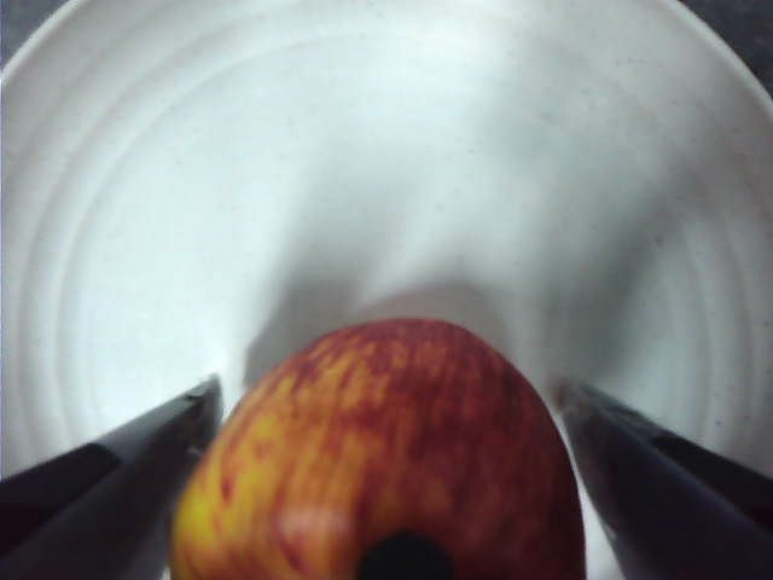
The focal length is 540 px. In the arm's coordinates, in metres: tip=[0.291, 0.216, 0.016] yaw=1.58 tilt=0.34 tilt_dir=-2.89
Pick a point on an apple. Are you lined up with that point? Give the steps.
Apple: pixel (387, 447)
Spot straight below the gripper: (395, 393)
Offset right in the image ~ 0.003 m
Offset up in the image ~ 0.005 m (measured in the arm's xy plane; from this camera angle, the point appears below the landing spot)
Image right, in the arm's axes = (cos(yaw), sin(yaw)) = (cos(1.58), sin(1.58)) = (-0.009, 1.000)
Image up, in the arm's axes = (-sin(yaw), cos(yaw)) = (-1.000, -0.009)
Move = offset right * image right + offset up * image up = 0.003 * (-0.009, 1.000) + 0.005 * (-1.000, -0.009) = (-0.005, 0.003) m
New position = tip + move = (0.291, 0.216) + (-0.005, 0.003) = (0.286, 0.219) m
Length of the move = sqrt((-0.005)**2 + 0.003**2) = 0.006 m
Lined up (within 0.02 m)? 0.006 < 0.02, so yes
